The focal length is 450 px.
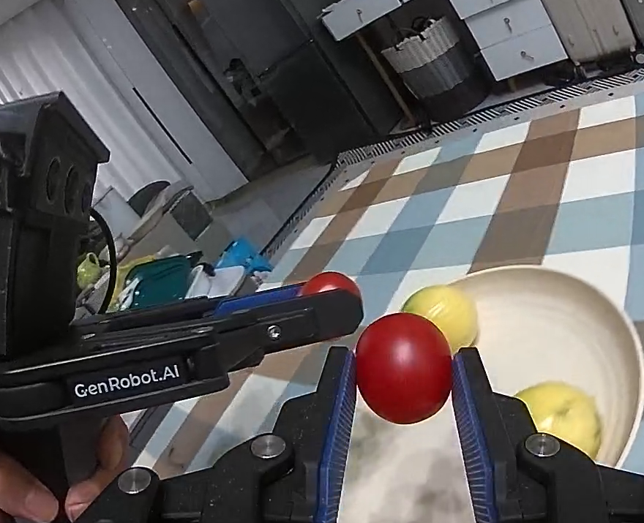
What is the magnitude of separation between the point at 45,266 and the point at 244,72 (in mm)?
2779

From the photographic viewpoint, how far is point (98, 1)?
2736 mm

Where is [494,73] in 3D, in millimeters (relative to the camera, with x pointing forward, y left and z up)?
(1707, -715, 813)

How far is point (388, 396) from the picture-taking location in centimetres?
11.8

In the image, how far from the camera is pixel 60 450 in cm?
14.1

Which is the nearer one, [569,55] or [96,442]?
[96,442]

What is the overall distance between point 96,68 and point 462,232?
3.895m

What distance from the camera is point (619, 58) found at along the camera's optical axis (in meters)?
1.316

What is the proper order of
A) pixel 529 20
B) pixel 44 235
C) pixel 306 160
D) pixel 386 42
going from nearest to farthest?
1. pixel 44 235
2. pixel 529 20
3. pixel 386 42
4. pixel 306 160

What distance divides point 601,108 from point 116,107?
382.4cm

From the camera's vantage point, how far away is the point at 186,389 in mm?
133

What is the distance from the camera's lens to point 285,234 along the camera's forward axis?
2.166m

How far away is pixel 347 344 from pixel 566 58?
1687mm

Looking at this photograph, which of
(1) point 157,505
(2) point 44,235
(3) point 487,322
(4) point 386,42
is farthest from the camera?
(4) point 386,42

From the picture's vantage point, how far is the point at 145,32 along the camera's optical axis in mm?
2749

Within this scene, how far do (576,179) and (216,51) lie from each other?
2.743 m

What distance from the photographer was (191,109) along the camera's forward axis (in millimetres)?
3120

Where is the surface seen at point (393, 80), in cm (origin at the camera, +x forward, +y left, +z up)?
(215.2, -34.2, 92.9)

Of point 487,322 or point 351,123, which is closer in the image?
point 487,322

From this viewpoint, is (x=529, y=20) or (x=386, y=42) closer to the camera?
(x=529, y=20)

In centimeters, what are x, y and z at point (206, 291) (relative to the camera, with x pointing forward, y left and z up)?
(99.0, 26.1, -6.7)

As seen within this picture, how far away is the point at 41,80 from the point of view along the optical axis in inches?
115.58

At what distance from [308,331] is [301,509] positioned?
0.343ft
